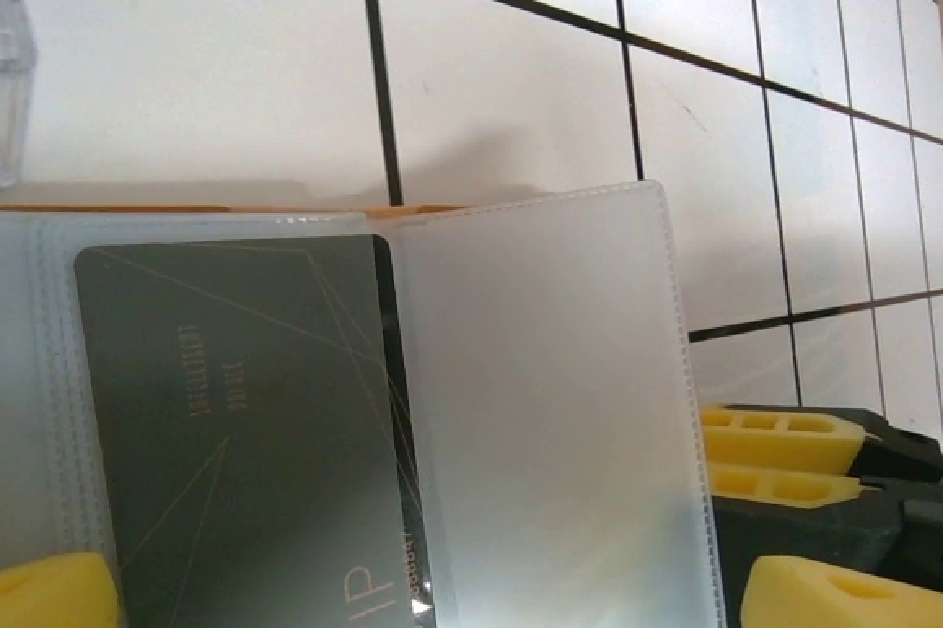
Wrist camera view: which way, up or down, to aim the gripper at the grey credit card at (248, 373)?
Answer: up
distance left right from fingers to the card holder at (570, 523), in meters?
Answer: right 0.028
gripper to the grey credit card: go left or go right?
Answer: left
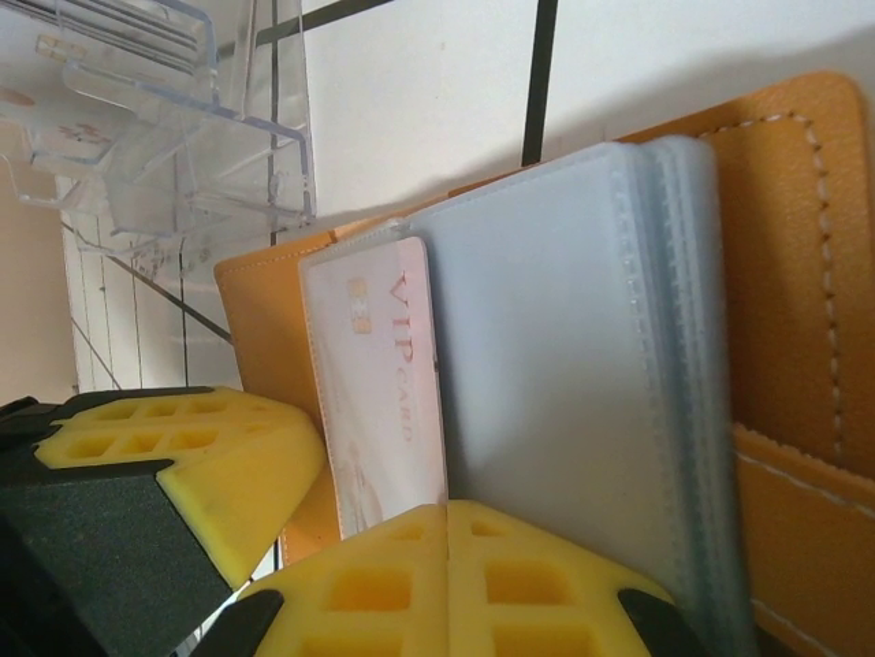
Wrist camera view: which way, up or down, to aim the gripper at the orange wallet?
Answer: up
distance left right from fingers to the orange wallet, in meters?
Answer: right 0.033
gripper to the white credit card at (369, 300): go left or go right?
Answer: left
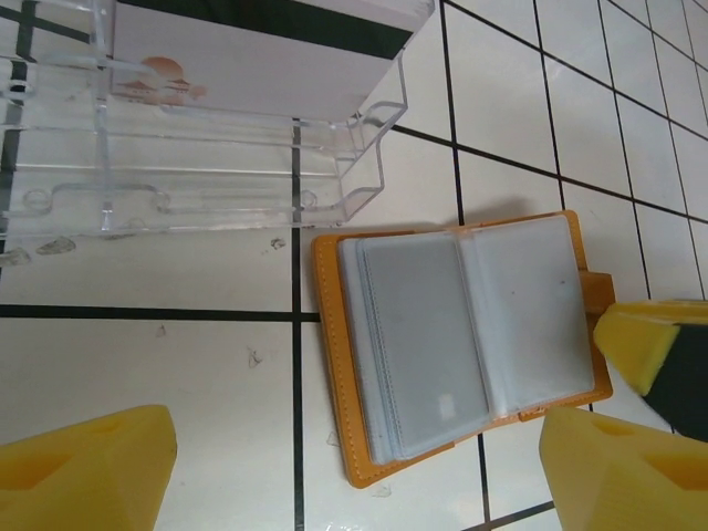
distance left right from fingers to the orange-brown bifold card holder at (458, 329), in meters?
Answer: right 0.049
